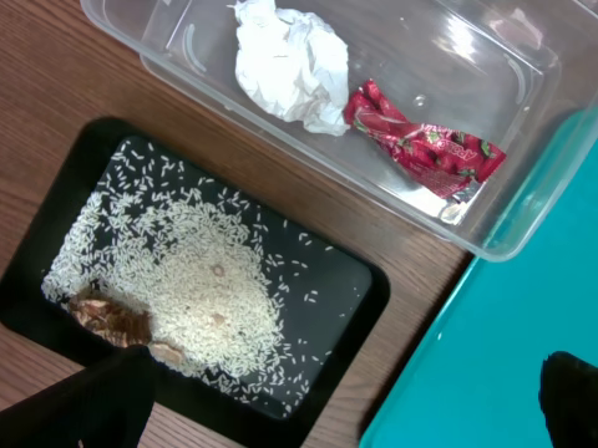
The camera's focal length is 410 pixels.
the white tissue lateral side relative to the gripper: left
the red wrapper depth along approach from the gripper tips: 22.9 cm
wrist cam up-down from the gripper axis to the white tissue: up by 4.8 cm
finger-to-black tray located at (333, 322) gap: 27.6 cm
